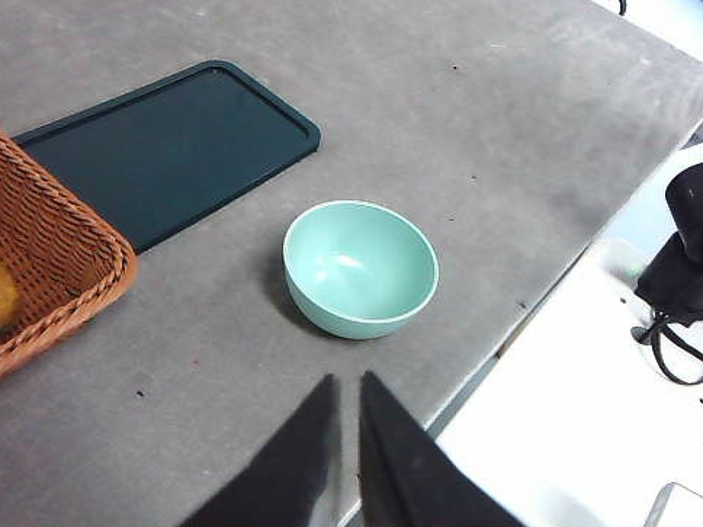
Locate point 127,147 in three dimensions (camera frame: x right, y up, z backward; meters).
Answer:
(-0.204, 0.106, -0.596)

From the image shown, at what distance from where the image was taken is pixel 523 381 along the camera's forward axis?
0.52 metres

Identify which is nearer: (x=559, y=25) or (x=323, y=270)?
(x=323, y=270)

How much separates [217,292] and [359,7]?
503mm

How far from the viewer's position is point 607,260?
629 millimetres

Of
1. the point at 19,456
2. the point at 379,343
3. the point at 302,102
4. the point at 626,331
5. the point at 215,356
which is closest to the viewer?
the point at 19,456

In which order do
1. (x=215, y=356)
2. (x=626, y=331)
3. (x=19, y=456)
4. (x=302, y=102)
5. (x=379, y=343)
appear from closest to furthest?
(x=19, y=456) → (x=215, y=356) → (x=379, y=343) → (x=626, y=331) → (x=302, y=102)

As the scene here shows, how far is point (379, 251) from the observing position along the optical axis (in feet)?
1.78

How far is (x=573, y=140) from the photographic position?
75.6 cm

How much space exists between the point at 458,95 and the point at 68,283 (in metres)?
0.49

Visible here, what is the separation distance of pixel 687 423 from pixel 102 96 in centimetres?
59.3

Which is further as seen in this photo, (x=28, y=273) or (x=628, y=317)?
(x=628, y=317)

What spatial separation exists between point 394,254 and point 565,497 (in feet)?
0.71

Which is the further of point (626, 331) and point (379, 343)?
point (626, 331)

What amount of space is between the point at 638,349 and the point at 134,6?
0.64 metres

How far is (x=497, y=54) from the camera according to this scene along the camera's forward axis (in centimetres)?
84.9

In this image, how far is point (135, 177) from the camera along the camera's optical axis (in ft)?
1.88

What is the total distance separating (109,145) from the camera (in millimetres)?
593

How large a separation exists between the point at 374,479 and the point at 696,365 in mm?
547

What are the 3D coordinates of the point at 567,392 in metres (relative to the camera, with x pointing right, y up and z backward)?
(0.169, -0.101, -0.523)

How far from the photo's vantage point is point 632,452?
0.50m

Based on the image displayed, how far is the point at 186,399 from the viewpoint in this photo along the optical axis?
45.4cm

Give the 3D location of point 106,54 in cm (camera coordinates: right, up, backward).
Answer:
(-25.6, 21.9, -68.2)
